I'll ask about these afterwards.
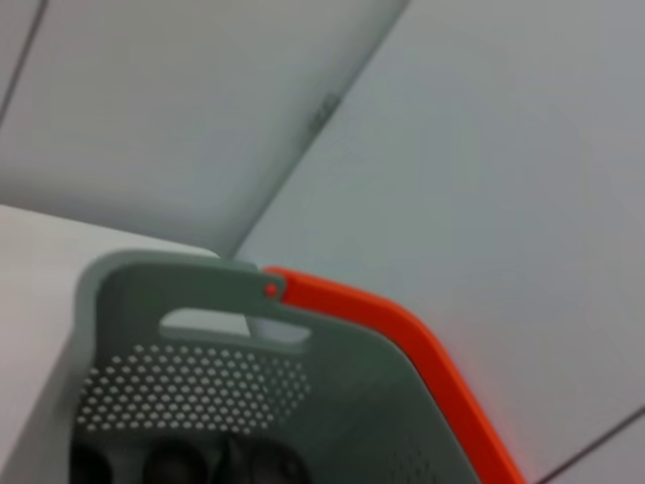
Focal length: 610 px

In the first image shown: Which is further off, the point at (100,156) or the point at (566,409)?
The point at (100,156).
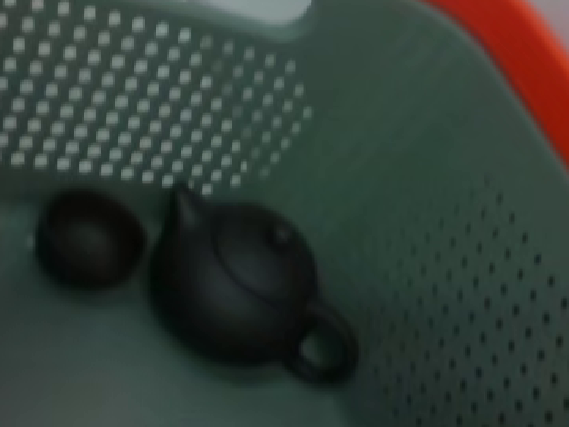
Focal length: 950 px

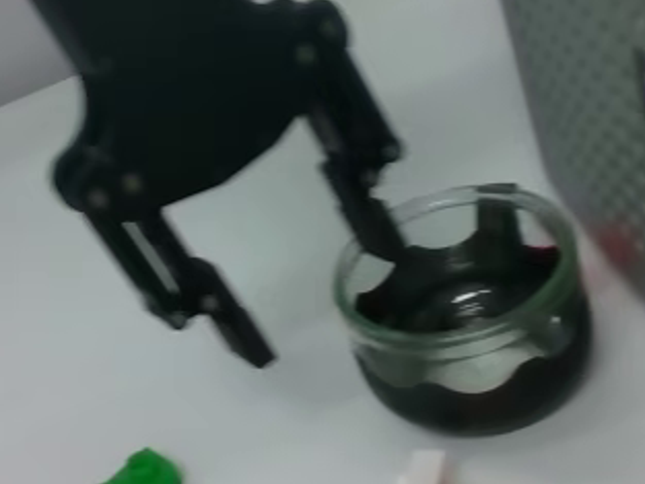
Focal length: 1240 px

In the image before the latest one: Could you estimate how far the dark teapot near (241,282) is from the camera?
About 16.5 inches.
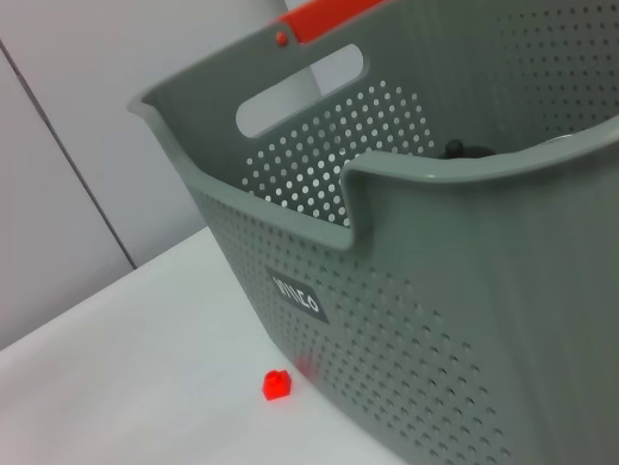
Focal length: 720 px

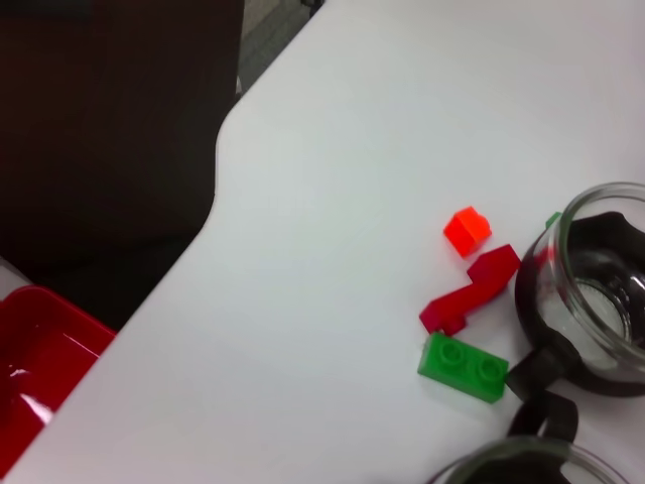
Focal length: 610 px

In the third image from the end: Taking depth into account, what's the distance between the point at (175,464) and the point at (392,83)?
About 9.0 inches.
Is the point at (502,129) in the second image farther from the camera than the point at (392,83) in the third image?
No.
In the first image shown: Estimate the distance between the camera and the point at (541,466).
About 14.3 inches.
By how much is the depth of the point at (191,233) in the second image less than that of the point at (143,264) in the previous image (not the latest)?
12.9 inches.
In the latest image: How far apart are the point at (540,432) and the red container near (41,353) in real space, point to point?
About 24.8 inches.
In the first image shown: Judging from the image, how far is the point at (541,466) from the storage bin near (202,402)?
About 8.8 inches.
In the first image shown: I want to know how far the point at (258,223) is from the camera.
About 26.7 inches.
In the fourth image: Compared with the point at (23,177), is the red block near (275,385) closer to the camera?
Yes.
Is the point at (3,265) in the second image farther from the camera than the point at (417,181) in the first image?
No.
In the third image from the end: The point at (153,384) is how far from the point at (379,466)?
About 4.0 inches.
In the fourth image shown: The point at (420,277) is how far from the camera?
About 9.0 inches.
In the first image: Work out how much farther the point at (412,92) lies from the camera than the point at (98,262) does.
About 8.8 inches.
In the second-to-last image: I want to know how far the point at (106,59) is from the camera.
About 27.4 inches.
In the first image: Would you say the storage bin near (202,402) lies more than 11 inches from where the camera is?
Yes.
